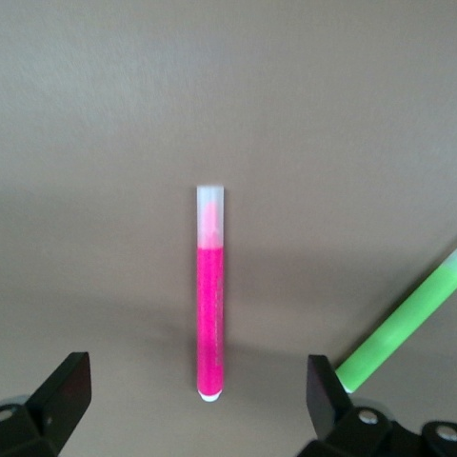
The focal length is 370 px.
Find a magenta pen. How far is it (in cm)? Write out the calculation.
Pixel: (210, 195)
Opposite edges: (209, 186), (209, 401)
Apparent span = 401 - 186 = 215 px
Actual span: about 13.1 cm
Depth = focal length * actual span / apparent span = 370 * 13.1 / 215 = 22.5 cm
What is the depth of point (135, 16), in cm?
20.5
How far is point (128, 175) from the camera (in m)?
0.218
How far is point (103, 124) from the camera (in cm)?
21.4
